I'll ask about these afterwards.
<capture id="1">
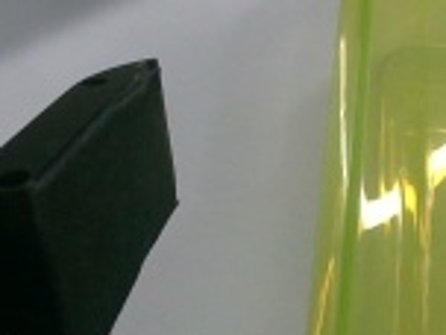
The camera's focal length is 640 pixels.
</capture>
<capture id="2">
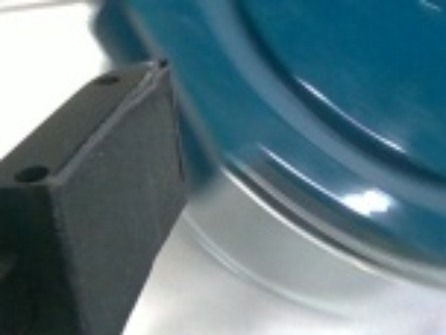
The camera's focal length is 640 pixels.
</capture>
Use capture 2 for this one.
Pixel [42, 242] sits 0.08 m from the camera.
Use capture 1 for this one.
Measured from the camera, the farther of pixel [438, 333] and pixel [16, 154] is pixel [438, 333].
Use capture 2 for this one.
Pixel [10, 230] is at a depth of 0.08 m.
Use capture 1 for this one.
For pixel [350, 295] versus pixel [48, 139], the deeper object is pixel [350, 295].
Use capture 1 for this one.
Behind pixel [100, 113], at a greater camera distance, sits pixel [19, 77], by 0.15 m.
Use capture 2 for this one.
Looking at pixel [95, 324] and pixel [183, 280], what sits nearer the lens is pixel [95, 324].
